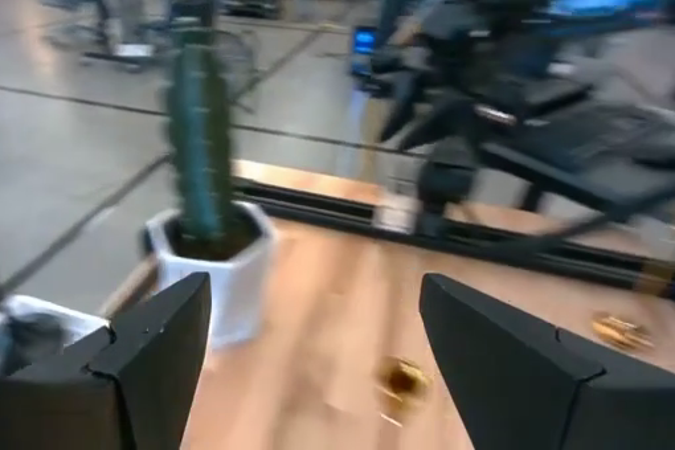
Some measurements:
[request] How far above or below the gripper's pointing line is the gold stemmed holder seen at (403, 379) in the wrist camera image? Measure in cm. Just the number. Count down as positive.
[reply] 14.5
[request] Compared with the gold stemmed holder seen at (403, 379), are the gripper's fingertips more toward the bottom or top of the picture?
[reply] top
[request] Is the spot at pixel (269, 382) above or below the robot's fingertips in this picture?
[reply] below
